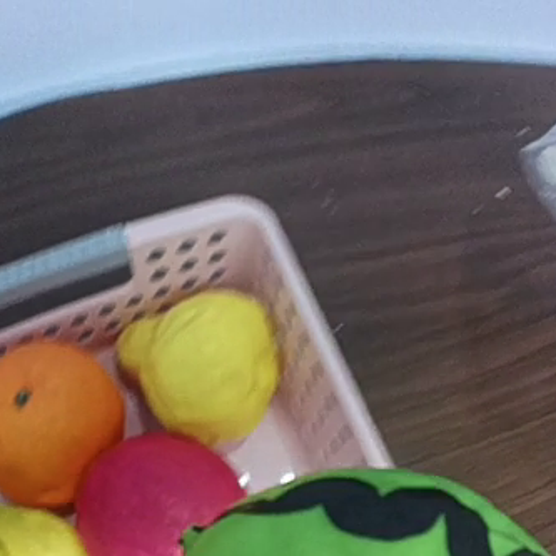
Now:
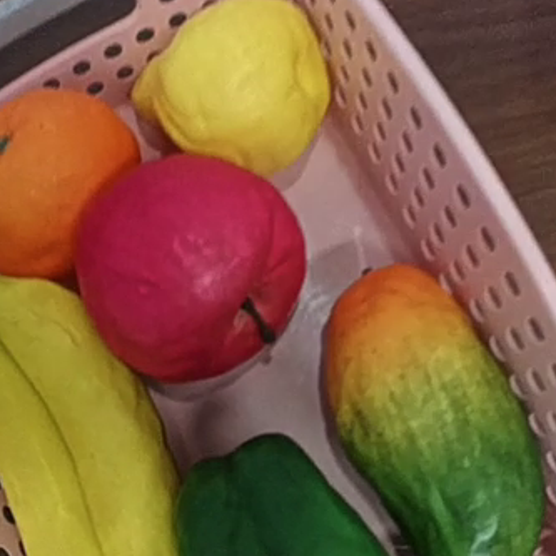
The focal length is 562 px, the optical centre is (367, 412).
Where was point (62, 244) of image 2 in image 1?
[65, 487]
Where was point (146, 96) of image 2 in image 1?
[133, 361]
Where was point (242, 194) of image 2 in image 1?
[216, 484]
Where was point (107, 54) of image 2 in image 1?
[102, 312]
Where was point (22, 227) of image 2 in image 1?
[33, 470]
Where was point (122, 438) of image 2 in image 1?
out of view
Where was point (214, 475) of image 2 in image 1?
out of view
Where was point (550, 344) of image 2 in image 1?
out of view
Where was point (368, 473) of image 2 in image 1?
out of view
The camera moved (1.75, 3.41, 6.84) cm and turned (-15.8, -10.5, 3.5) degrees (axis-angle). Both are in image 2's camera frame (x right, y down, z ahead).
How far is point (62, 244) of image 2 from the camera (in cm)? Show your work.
Same point in image 1: (65, 487)
Lens distortion: too large to triangulate
Estimated depth ≈ 17.0 cm
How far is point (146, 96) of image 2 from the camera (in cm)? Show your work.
Same point in image 1: (133, 361)
Lens distortion: too large to triangulate
Estimated depth ≈ 18.0 cm
